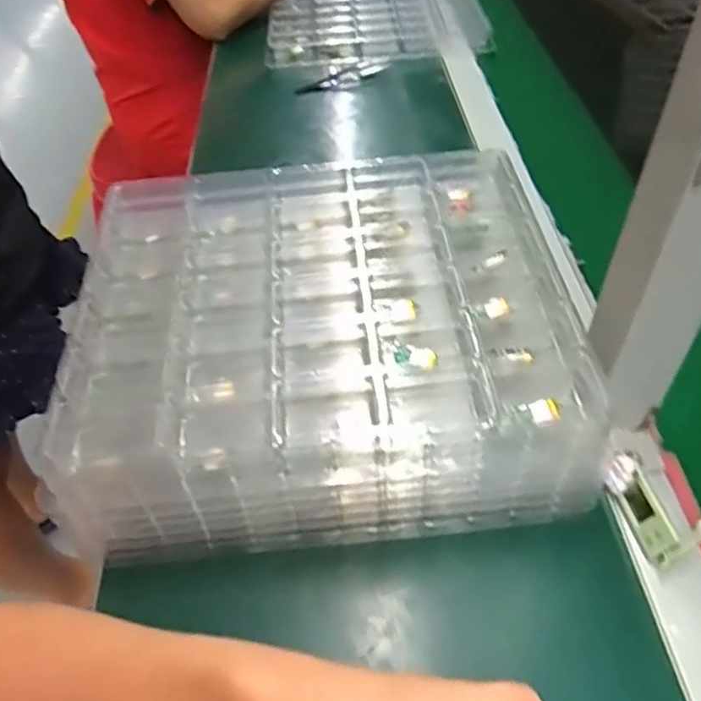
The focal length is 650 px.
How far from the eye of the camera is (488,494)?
0.374 m

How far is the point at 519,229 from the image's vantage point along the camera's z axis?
1.426ft

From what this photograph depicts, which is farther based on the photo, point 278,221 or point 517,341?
point 278,221

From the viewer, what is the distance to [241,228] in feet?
1.538

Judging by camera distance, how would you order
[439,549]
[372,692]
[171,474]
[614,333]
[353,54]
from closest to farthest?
[372,692]
[171,474]
[614,333]
[439,549]
[353,54]

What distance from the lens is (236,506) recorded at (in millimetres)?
350

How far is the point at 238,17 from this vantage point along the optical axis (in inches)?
33.72

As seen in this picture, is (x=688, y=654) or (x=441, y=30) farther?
(x=441, y=30)

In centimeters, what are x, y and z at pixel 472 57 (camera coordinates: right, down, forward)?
(15.2, -36.6, 78.8)

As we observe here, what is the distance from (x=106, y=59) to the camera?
3.141ft

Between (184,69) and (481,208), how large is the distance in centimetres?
64.2

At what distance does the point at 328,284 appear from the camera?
0.419 metres

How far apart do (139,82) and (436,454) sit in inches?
33.87

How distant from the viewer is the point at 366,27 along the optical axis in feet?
2.715

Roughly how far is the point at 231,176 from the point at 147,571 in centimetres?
27.0

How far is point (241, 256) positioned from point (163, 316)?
0.229 ft

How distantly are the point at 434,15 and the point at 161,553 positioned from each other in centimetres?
75.0

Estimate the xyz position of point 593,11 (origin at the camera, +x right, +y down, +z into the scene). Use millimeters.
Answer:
(446, -623, 1150)

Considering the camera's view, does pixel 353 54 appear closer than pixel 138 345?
No

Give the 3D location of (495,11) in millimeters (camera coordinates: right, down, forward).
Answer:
(278, -648, 1196)

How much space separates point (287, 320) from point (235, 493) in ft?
0.388

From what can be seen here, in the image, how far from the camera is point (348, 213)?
0.453 metres

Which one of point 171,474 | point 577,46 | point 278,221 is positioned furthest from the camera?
point 577,46
